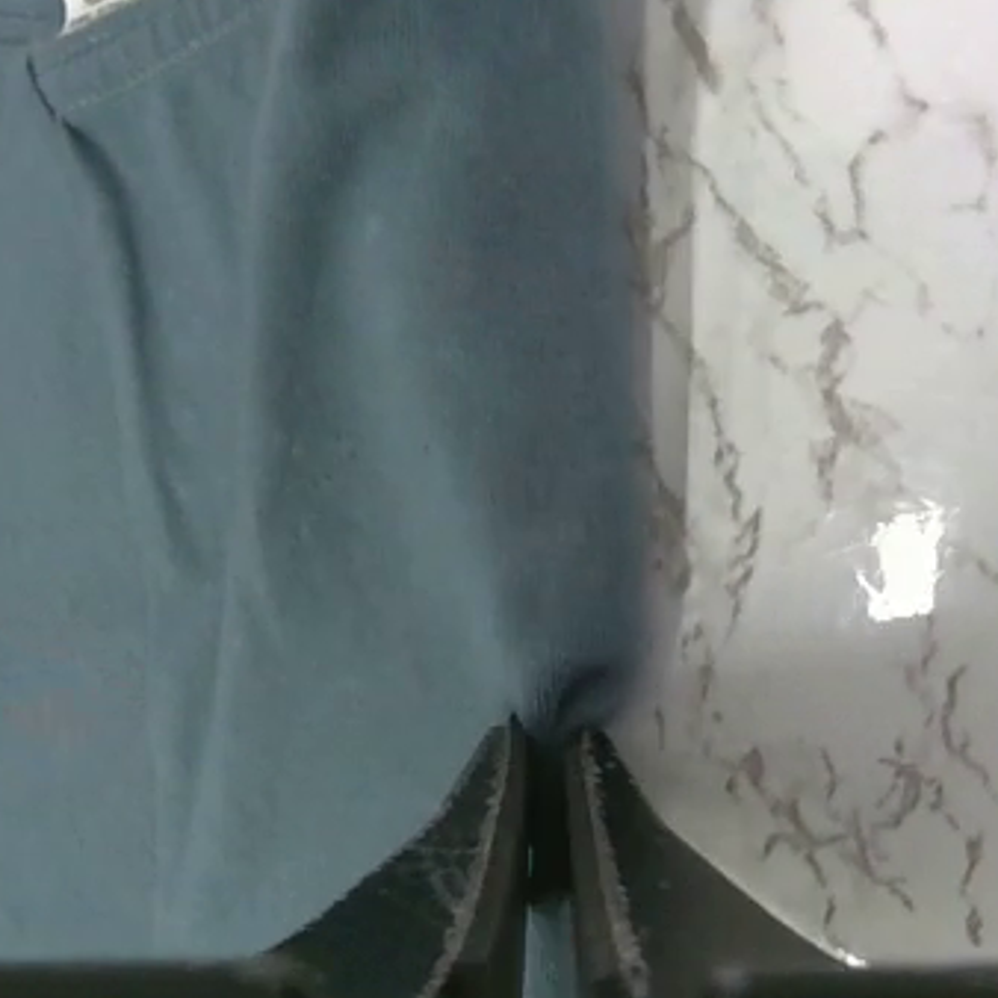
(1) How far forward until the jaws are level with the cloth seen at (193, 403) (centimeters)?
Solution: 6.4 cm
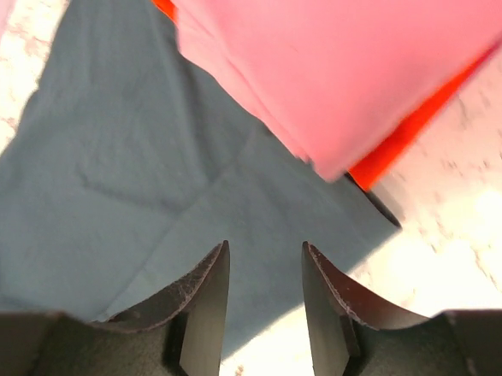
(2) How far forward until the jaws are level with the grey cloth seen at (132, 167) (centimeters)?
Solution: 15.0 cm
